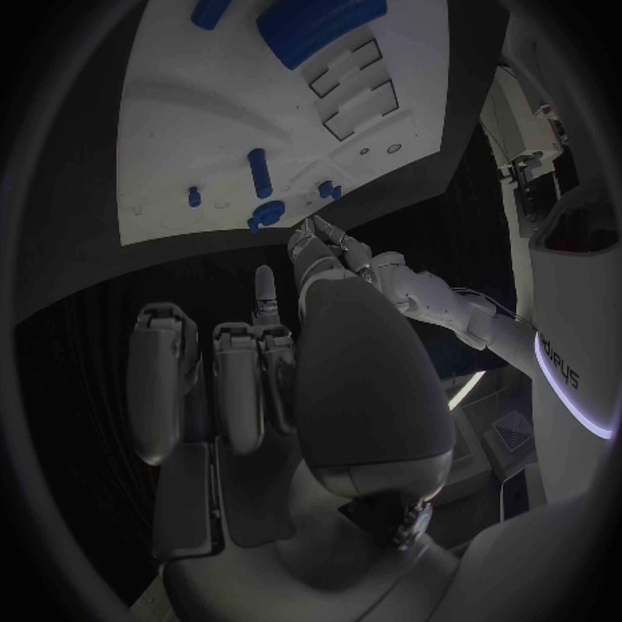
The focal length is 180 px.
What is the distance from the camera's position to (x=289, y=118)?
0.129 metres

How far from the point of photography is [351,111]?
0.120 meters

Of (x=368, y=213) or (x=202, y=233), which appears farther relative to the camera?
(x=368, y=213)

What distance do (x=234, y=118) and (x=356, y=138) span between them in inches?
5.90

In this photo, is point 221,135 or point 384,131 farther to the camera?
point 384,131

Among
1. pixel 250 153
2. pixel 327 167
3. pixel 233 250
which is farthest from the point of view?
pixel 233 250

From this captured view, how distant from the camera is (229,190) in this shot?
0.630 ft

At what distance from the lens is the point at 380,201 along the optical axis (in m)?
0.499

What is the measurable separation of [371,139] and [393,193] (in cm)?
32.7

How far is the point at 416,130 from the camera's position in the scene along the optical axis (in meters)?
0.174

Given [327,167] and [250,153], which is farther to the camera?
[327,167]

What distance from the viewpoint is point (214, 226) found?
11.11 inches

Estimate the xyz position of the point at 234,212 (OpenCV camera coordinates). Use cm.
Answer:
(-12.6, -13.1, 26.4)

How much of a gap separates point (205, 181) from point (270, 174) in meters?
0.087

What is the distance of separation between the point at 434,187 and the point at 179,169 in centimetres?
67.2

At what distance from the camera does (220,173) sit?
14.9cm

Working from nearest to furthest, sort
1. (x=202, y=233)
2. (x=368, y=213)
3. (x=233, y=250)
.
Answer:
(x=202, y=233) → (x=233, y=250) → (x=368, y=213)

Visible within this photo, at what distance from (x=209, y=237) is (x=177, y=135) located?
263mm

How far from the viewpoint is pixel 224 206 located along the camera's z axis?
0.234m

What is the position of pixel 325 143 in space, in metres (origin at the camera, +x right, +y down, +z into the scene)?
(0.018, -0.162, 0.181)

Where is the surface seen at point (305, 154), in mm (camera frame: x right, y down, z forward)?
(-6, -155, 190)

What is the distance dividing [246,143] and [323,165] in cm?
13.0

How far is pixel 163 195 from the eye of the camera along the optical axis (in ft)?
0.430
